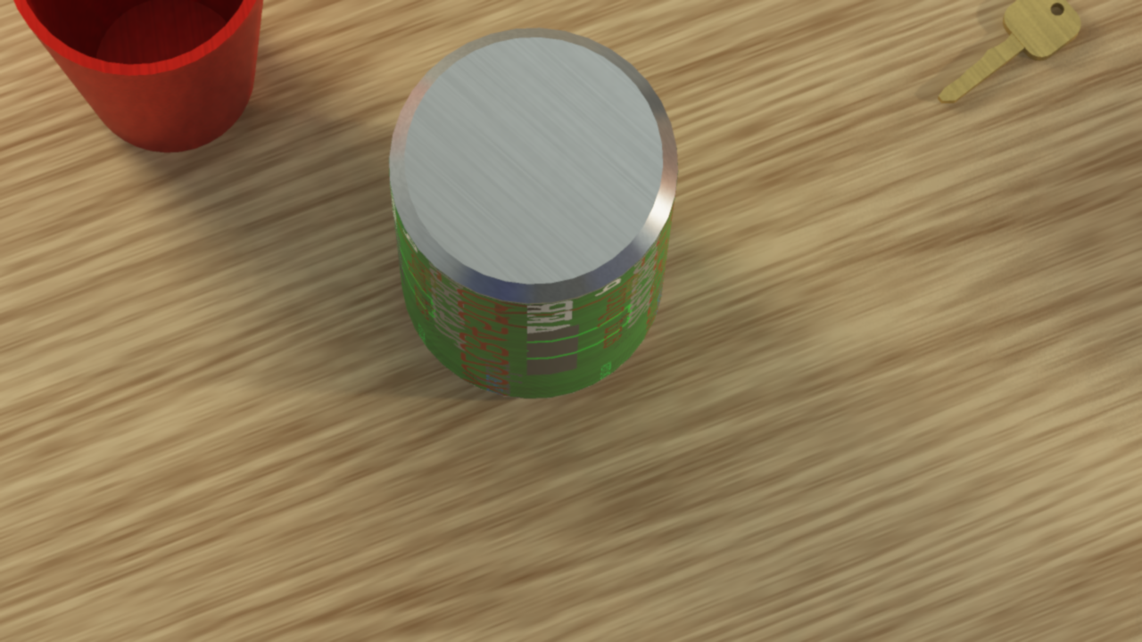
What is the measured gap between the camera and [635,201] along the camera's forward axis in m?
0.951

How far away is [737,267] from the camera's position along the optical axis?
1.061 m

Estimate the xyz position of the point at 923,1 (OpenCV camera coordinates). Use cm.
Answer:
(10.2, -9.3, 108.3)

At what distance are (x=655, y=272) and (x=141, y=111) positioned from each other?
14.7cm

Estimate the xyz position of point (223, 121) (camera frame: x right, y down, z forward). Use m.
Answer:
(-0.098, -0.056, 1.055)

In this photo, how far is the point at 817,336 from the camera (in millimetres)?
1056

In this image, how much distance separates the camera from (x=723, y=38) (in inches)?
42.48

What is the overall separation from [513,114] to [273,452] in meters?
0.144

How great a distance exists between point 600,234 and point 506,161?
3.1 centimetres

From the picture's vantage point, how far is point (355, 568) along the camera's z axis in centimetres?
103.8

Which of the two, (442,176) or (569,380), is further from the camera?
(569,380)

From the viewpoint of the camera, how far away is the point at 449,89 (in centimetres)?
95.8

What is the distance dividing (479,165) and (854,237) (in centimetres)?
15.3

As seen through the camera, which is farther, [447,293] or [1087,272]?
[1087,272]

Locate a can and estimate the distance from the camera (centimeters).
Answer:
(533, 210), 95.0 centimeters

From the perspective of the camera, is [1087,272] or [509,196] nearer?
[509,196]

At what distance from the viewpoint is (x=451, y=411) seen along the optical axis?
104.9 cm

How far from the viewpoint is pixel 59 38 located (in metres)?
1.020
